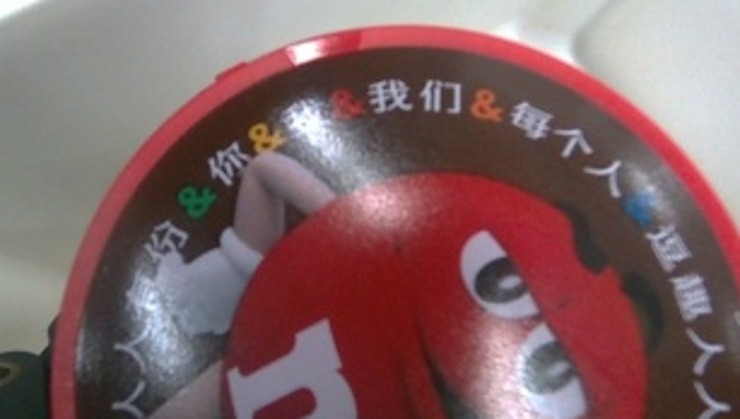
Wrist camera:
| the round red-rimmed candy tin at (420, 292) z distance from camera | 6.1 cm. |
